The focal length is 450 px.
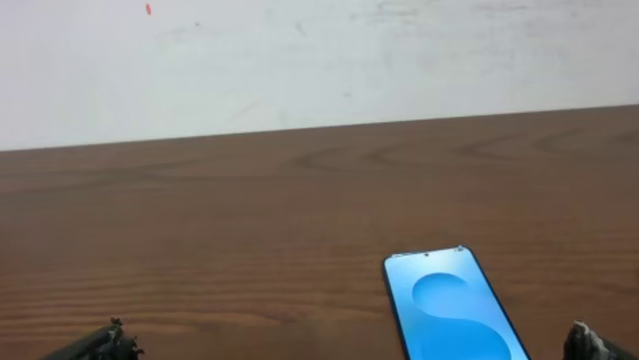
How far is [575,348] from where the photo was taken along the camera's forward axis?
8.6 cm

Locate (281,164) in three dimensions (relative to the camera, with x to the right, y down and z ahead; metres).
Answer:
(-0.044, -0.019, 0.542)

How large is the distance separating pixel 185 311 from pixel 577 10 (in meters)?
0.569

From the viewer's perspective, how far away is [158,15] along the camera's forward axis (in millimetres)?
564

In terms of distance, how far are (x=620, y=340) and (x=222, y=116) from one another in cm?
51.8

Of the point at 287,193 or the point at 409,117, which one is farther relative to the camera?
the point at 409,117

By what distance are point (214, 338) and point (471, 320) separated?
181 millimetres

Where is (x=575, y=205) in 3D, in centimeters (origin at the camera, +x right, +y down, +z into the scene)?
(24.7, 2.4, 41.0)

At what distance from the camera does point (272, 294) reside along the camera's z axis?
350 millimetres

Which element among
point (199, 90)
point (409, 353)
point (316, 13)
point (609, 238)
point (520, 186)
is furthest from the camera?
point (199, 90)

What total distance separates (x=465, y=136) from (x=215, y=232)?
33.0 centimetres

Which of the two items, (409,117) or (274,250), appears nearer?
(274,250)

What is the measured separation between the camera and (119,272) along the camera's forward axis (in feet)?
1.296

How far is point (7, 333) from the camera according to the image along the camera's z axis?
0.346 metres

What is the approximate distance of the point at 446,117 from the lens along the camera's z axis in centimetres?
61.7

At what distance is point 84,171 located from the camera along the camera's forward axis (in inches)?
22.77

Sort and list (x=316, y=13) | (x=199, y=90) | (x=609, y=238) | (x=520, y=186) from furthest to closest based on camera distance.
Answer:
(x=199, y=90) → (x=316, y=13) → (x=520, y=186) → (x=609, y=238)

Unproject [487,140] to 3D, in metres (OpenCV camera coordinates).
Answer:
(0.211, -0.049, 0.547)

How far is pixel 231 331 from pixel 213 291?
0.158 ft

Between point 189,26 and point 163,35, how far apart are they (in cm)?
3.5

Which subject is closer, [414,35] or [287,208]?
[287,208]

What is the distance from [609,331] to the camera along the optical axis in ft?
0.925

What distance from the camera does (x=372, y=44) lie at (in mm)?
573
